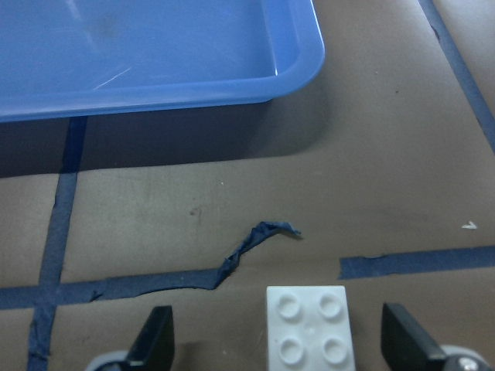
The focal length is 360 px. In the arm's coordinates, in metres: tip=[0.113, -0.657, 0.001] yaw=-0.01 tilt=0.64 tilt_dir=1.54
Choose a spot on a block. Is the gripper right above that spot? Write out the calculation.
Block: pixel (310, 338)
Spot straight below the gripper: (276, 317)
Error right in the picture ≈ 0.010 m
Error up in the picture ≈ -0.012 m
Picture right, in the arm's axes = (cos(yaw), sin(yaw)) = (cos(-0.01), sin(-0.01)) = (1.000, -0.010)
Picture up, in the arm's axes = (-sin(yaw), cos(yaw)) = (0.010, 1.000)
Move = error right · picture right + error up · picture up = 0.010 · (1.000, -0.010) + (-0.012) · (0.010, 1.000) = (0.010, -0.012) m
New position = tip + move = (0.113, -0.657) + (0.010, -0.012) = (0.123, -0.669) m
Length of the move = √(0.010² + (-0.012)²) = 0.016 m
Lined up (within 0.02 m)? 0.016 < 0.02, so yes
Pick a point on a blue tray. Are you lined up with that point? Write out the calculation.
Blue tray: pixel (88, 57)
Spot straight below the gripper: (276, 317)
Error right in the picture ≈ -0.117 m
Error up in the picture ≈ 0.164 m
Picture right, in the arm's axes = (cos(yaw), sin(yaw)) = (cos(-0.01), sin(-0.01)) = (1.000, -0.010)
Picture up, in the arm's axes = (-sin(yaw), cos(yaw)) = (0.010, 1.000)
Move = error right · picture right + error up · picture up = -0.117 · (1.000, -0.010) + 0.164 · (0.010, 1.000) = (-0.115, 0.165) m
New position = tip + move = (0.113, -0.657) + (-0.115, 0.165) = (-0.002, -0.492) m
Length of the move = √((-0.115)² + 0.165²) = 0.201 m
Lined up (within 0.02 m)? 0.201 ≥ 0.02, so no
